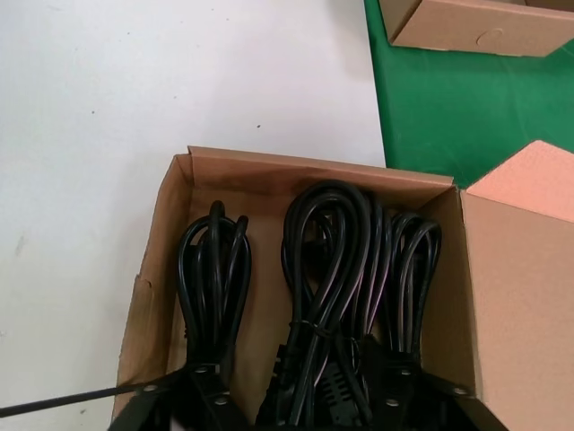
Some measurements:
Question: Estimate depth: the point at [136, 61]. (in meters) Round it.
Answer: About 0.28 m

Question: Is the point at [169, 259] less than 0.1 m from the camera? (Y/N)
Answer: N

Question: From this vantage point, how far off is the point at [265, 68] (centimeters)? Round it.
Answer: About 30 cm

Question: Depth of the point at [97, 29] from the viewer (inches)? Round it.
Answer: About 11 in

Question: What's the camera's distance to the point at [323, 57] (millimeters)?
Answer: About 316 mm

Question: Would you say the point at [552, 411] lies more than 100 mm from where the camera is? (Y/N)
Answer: Y

